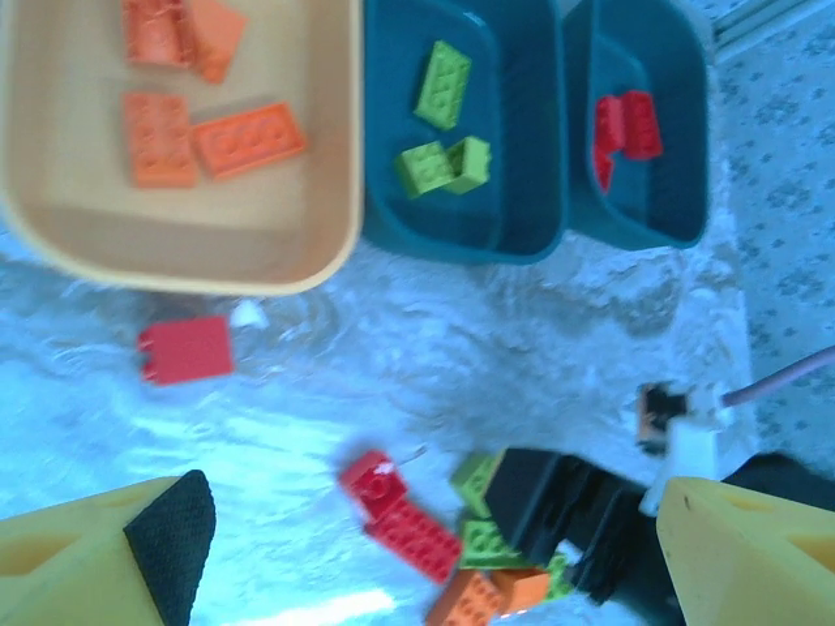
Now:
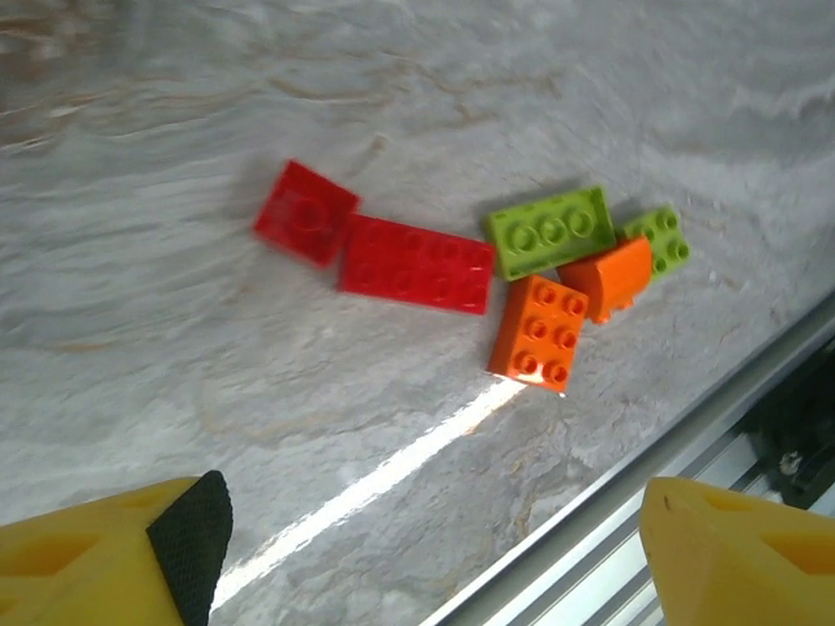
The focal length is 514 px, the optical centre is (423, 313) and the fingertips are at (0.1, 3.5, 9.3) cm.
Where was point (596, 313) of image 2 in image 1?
[504, 610]
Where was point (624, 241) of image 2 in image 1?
[534, 571]
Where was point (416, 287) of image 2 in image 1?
[413, 553]
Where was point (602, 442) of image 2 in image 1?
out of view
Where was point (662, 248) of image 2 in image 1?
[555, 583]
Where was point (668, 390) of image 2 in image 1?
out of view
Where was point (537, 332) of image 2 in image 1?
[466, 610]
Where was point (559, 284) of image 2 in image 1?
[489, 582]
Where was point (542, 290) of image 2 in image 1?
[478, 584]
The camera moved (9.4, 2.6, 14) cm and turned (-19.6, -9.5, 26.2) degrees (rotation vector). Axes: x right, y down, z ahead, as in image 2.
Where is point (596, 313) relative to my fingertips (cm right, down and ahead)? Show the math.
In image 1: (504, 610)
Lens distortion: small
Corrected for the turn = (504, 610) rotated by (19.6, 9.5, -26.2) degrees = (658, 344)
Parallax in x = 658 - 596 = 62 px
Pixels from centre = 658 - 423 = 235 px
Depth = (focal length × move right - pixels from centre × move ahead) / parallax = (514 × 9.4 - 235 × 14) / 62 = (4831.6 - 3290) / 62 = 1541.6 / 62 = 24.9 cm
Right of the camera = (x - centre x) × depth / focal length = (596 - 423) × 24.9 / 514 = 8.4 cm
Down from the camera = (y - centre y) × depth / focal length = (313 - 313) × 24.9 / 514 = 0.0 cm
From the fingertips = (right, down, depth) - fingertips = (8.4, 0.0, 24.9) - (0.1, 3.5, 9.3) = (8.3, -3.5, 15.6) cm
Between the fingers? no
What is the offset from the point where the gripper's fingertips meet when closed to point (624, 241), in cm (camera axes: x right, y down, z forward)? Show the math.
In image 1: (534, 571)
Lens distortion: small
Corrected for the turn = (534, 571) rotated by (19.6, 9.5, -26.2) degrees = (675, 301)
Parallax in y = 301 - 241 = 60 px
Pixels from centre = 301 - 313 = -12 px
Depth = (focal length × move down - pixels from centre × move ahead) / parallax = (514 × 2.6 - (-12) × 14) / 60 = (1336.4 - (-168)) / 60 = 1504.4 / 60 = 25.1 cm
Right of the camera = (x - centre x) × depth / focal length = (624 - 423) × 25.1 / 514 = 9.8 cm
Down from the camera = (y - centre y) × depth / focal length = (241 - 313) × 25.1 / 514 = -3.5 cm
From the fingertips = (right, down, depth) - fingertips = (9.8, -3.5, 25.1) - (0.1, 3.5, 9.3) = (9.7, -7.0, 15.8) cm
Between the fingers? no
